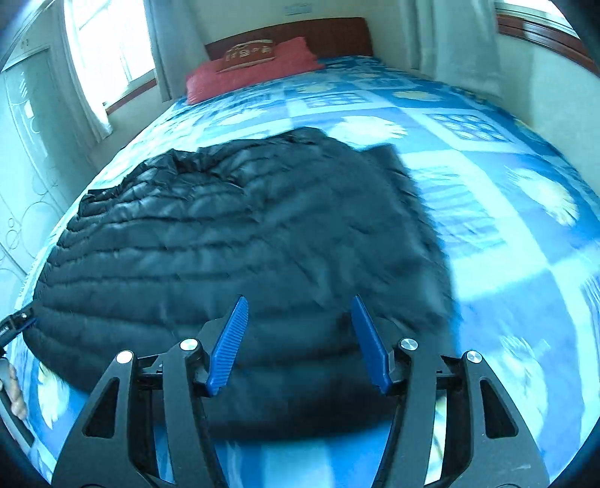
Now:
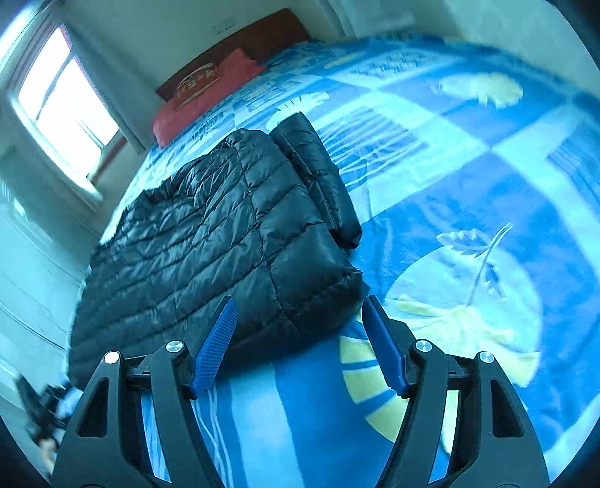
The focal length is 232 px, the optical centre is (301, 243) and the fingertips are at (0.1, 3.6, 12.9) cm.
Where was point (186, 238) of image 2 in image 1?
[230, 244]
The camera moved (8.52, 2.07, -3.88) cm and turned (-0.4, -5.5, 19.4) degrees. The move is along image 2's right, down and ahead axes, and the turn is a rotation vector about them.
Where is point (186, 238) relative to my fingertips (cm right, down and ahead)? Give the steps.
Same point in image 1: (230, 244)
Lens distortion: too large to triangulate
Depth by eye ≈ 21.5 cm
Right of the camera ≈ -11.6 cm
Down from the camera ≈ -0.5 cm
From the fingertips = (right, down, depth) - fingertips = (-11.6, -0.5, 21.5) - (0.1, 3.6, 12.9) = (-11.7, -4.1, 8.6) cm
Between the fingers? no
